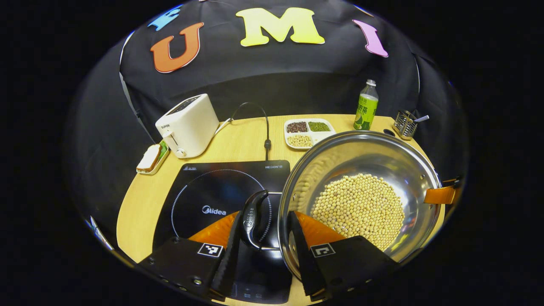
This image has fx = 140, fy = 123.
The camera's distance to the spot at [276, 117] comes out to 50.6cm.
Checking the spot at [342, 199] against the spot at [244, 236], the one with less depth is the spot at [244, 236].
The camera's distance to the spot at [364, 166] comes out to 20.5cm.
